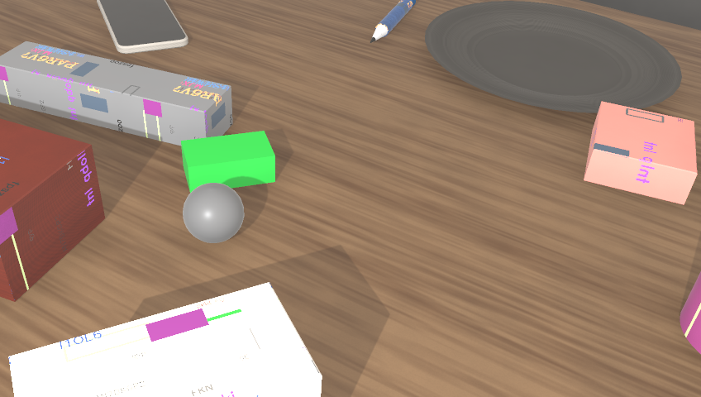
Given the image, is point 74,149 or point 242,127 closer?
point 74,149

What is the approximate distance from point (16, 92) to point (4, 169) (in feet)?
0.63

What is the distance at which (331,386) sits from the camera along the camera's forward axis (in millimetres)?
386

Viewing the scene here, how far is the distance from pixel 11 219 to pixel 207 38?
373mm

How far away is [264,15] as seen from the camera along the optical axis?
30.74 inches

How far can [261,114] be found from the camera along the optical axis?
0.61m

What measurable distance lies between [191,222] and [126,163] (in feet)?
0.39

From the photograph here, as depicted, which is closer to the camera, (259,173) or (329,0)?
(259,173)

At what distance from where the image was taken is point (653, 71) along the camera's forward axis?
2.297ft

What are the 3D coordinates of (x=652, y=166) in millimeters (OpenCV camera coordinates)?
(227, -24, 533)

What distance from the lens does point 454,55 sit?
0.70 meters

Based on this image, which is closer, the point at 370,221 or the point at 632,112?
the point at 370,221

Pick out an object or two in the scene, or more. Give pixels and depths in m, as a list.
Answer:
- marker (392, 19): 0.760 m
- box (114, 93): 0.554 m

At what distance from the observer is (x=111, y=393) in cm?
28.9

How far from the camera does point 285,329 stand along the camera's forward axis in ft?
1.06

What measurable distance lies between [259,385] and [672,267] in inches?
12.58

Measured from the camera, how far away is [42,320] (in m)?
0.41

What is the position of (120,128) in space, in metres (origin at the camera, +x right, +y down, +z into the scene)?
(-0.186, -0.056, 0.573)
